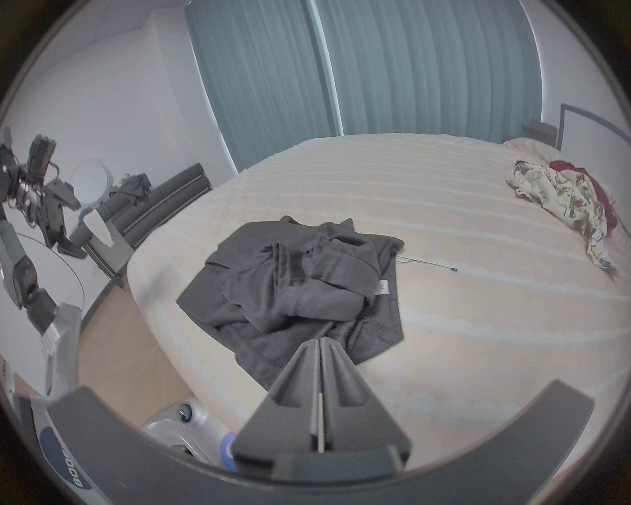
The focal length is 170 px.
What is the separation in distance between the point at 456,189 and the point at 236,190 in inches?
27.18

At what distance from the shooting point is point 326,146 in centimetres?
89.1

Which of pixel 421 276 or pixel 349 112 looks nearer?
pixel 421 276

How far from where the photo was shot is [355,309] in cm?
13.3

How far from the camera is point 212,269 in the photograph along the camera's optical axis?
238 mm

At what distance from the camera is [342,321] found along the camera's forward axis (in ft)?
0.43

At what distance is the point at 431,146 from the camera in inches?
23.51

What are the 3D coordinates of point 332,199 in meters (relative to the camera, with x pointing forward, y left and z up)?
(0.361, -0.037, 0.116)

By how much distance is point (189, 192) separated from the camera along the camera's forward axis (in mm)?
1646

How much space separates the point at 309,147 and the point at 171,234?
92.4 centimetres

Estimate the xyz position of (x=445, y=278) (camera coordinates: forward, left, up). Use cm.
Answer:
(16.9, -15.2, -3.1)

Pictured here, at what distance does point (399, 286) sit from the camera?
17.9 centimetres

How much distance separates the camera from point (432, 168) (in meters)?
0.41

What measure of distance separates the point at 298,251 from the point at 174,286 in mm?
269

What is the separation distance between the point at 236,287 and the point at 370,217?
23.4cm

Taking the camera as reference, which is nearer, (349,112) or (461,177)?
(461,177)

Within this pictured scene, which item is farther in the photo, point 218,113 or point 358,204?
point 218,113

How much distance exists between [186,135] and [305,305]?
246.8cm

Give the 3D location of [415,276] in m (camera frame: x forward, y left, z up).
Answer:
(0.183, -0.118, -0.027)

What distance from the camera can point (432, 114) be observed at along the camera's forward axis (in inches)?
36.67

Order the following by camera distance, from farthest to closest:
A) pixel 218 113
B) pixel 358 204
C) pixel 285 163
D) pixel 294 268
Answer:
1. pixel 218 113
2. pixel 285 163
3. pixel 358 204
4. pixel 294 268

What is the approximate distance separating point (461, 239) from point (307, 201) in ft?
1.01

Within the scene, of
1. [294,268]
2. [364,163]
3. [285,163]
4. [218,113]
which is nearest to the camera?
[294,268]
